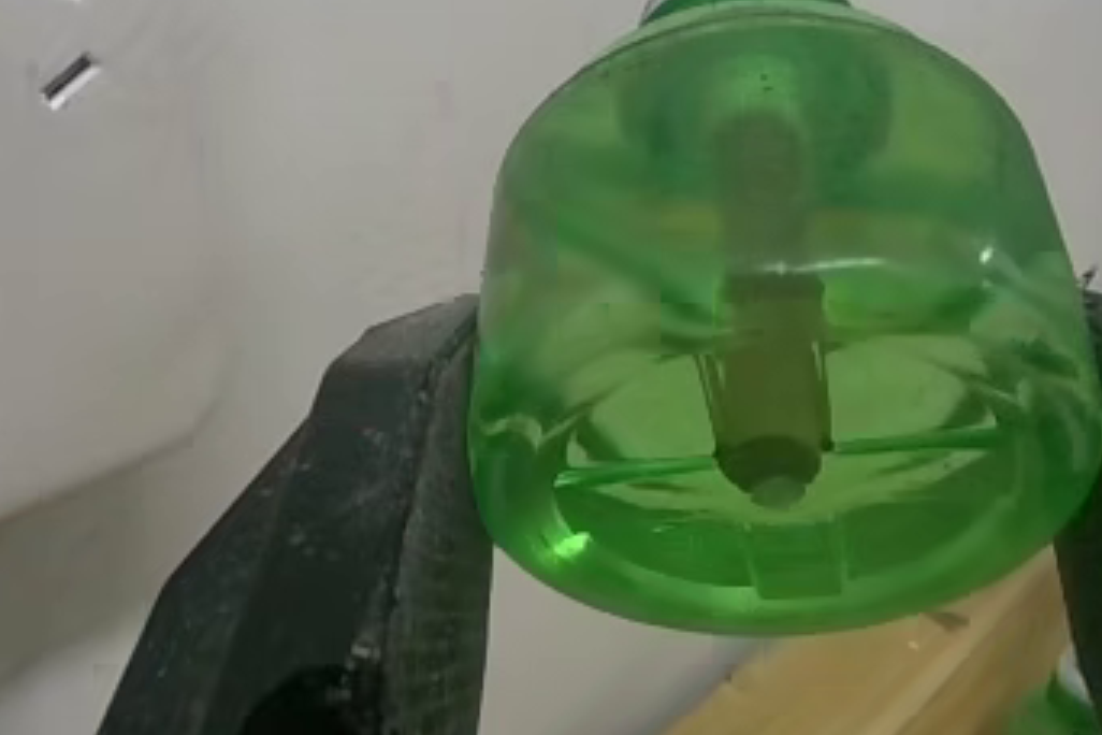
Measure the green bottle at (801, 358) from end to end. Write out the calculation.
True size ≈ 4.6 cm
Opposite edges: (522, 127), (1033, 551)
Apparent size = √((1033 - 522)² + (551 - 127)²) = 664 px
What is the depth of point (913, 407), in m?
0.079
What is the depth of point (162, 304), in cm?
18.1
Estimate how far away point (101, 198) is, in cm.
16.9
